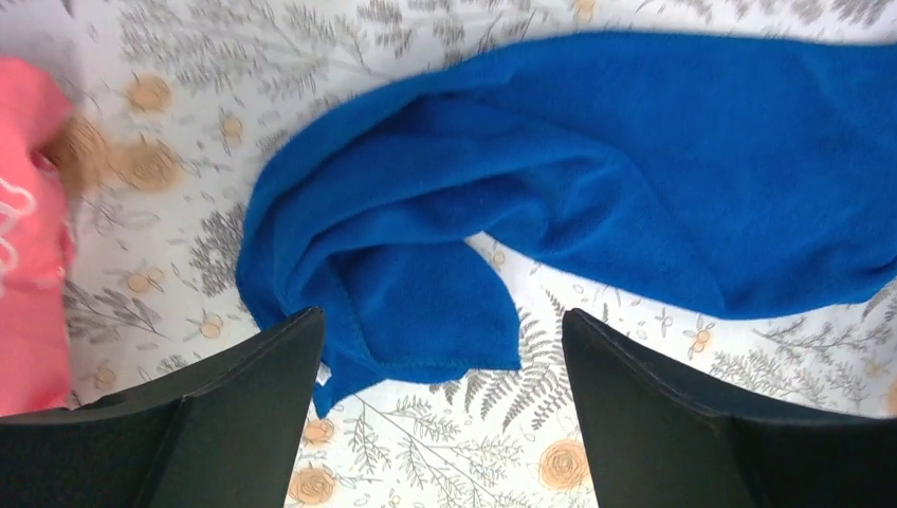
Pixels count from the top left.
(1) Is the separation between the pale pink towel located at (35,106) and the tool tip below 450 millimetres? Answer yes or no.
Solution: Yes.
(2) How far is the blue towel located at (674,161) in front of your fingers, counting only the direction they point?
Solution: 155 millimetres.
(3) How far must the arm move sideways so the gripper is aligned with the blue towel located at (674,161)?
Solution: 146 millimetres right.
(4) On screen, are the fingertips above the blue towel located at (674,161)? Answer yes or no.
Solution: No.
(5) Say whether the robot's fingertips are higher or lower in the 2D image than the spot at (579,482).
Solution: Higher.
